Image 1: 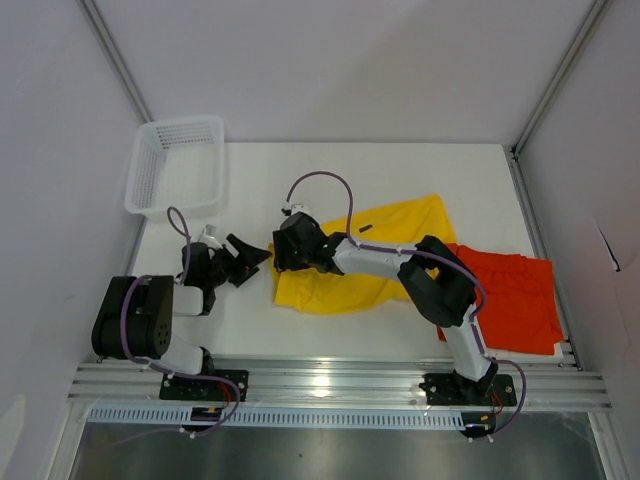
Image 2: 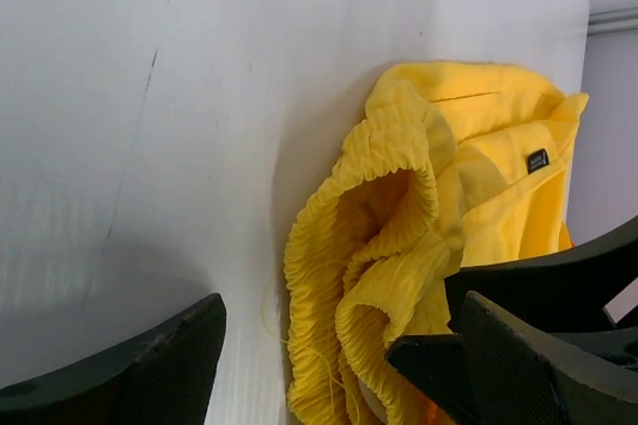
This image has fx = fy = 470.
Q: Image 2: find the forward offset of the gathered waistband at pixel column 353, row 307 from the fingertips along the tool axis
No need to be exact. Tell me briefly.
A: Approx. 1 cm.
